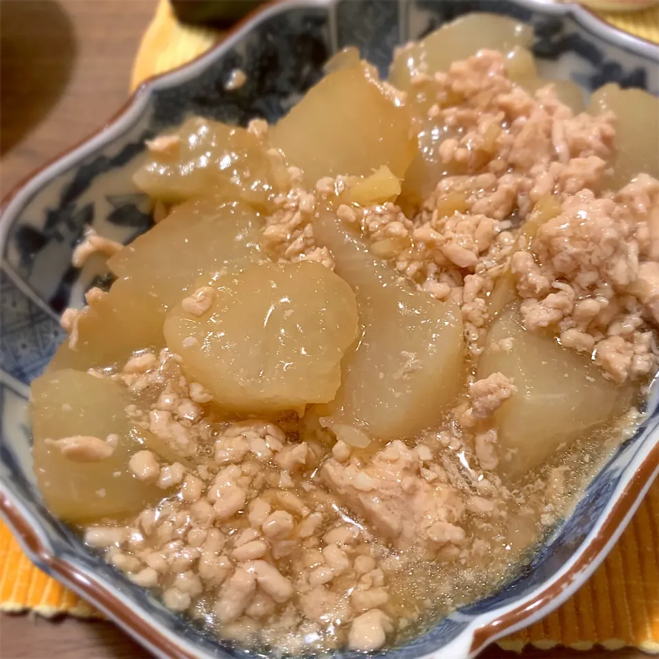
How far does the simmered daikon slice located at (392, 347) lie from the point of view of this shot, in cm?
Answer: Approx. 22.6 centimetres.
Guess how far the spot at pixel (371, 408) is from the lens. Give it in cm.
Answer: Approx. 22.3 centimetres.
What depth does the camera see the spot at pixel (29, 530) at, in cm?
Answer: Approx. 20.2 centimetres.
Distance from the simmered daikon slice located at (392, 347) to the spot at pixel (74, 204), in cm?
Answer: Approx. 10.2 centimetres.
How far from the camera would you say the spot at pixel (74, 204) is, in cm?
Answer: Approx. 26.0 centimetres.
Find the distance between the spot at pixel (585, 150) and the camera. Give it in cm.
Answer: Approx. 24.6 centimetres.
